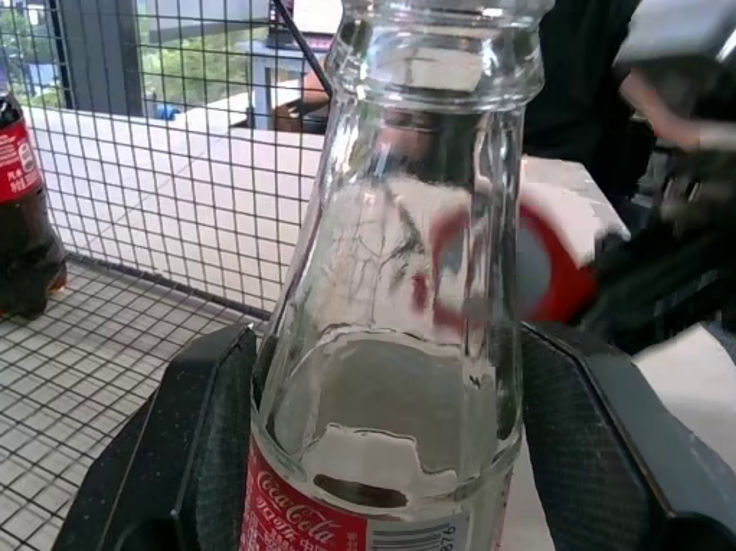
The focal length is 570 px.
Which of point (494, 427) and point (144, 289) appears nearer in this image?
point (494, 427)

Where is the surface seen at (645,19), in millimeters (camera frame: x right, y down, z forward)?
(74, -69, 158)

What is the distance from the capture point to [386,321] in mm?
91

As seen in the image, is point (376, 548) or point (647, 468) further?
point (376, 548)

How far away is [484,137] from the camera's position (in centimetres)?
8.7

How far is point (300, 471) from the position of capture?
9.2 centimetres

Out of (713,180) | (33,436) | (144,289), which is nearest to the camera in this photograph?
(713,180)

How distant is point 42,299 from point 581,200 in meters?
0.464

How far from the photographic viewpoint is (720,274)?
0.174 metres

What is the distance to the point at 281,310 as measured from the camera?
0.318 ft

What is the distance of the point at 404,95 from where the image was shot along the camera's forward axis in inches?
3.29

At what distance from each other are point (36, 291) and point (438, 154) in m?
0.276

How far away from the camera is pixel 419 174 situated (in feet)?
0.286

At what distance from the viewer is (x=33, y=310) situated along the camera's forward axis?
0.291 m

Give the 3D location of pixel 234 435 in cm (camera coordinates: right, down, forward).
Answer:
(-2.1, 2.5, 8.5)

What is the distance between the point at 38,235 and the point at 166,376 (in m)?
0.252

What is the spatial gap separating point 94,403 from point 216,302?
9.2 cm

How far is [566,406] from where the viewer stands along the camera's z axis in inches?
3.22

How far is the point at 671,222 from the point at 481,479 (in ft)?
0.416

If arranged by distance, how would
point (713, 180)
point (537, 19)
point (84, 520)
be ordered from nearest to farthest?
1. point (84, 520)
2. point (537, 19)
3. point (713, 180)

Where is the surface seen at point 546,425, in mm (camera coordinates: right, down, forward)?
(28, 24, 90)

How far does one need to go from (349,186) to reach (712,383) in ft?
0.870

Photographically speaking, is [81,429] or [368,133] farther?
[81,429]
